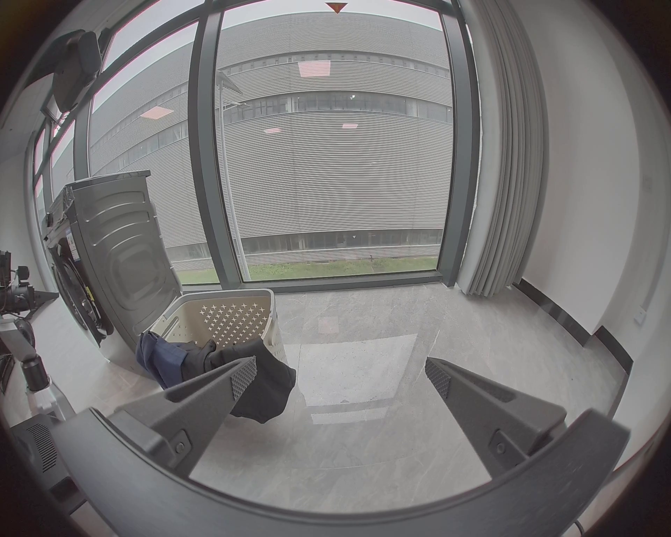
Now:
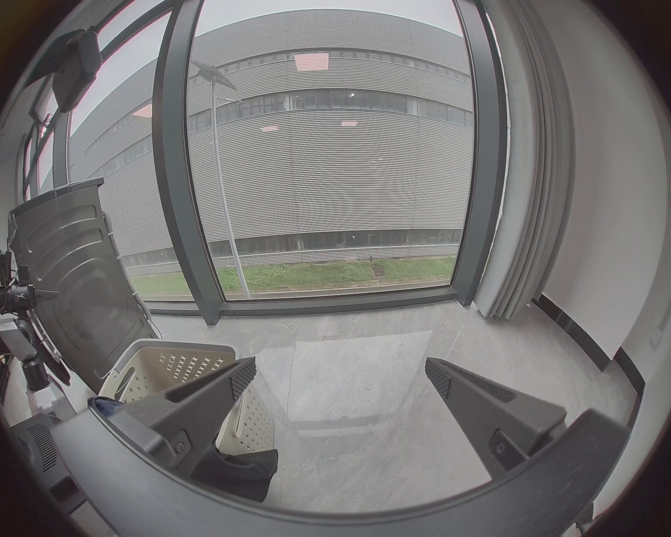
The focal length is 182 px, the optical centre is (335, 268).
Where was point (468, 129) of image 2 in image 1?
[448, 135]
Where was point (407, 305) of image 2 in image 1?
[398, 285]
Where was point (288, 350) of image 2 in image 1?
[298, 318]
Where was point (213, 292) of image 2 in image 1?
[233, 273]
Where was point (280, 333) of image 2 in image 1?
[291, 305]
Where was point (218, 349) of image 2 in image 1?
[253, 297]
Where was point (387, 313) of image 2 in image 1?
[380, 291]
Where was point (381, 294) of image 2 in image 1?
[375, 276]
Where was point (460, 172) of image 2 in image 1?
[440, 172]
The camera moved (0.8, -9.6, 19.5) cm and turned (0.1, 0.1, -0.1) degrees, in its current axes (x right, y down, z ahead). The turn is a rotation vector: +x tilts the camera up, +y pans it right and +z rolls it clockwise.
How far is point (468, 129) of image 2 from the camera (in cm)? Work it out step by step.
Match in image 1: (448, 135)
Lens distortion: too large to triangulate
Depth by eye: about 65.7 cm
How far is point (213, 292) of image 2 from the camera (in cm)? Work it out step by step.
Match in image 1: (233, 273)
Lens distortion: too large to triangulate
Depth by eye: about 87.7 cm
